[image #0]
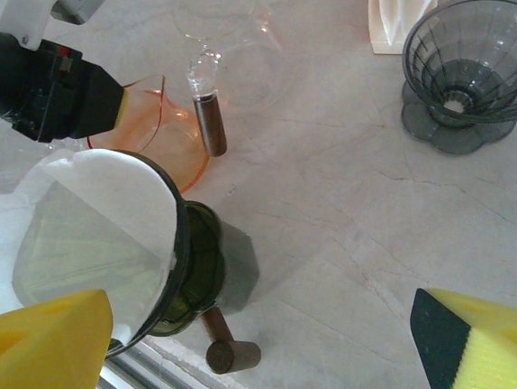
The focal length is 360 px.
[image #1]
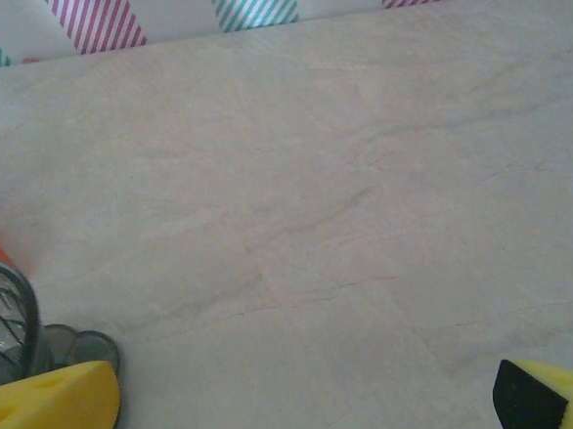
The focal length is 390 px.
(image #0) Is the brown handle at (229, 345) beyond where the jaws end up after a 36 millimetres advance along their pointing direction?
yep
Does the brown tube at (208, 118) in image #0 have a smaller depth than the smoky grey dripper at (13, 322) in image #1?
nope
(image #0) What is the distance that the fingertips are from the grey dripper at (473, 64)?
about 303 millimetres
